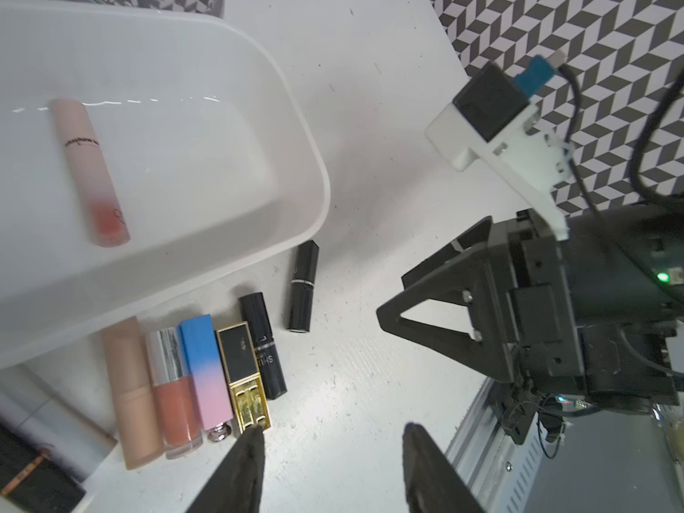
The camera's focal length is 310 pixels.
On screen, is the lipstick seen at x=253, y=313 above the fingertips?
Yes.
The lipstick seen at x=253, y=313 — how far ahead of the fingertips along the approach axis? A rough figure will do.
13 cm.
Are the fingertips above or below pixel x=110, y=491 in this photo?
Above.
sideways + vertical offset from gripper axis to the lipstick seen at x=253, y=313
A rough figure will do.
5 cm to the left, 6 cm down.
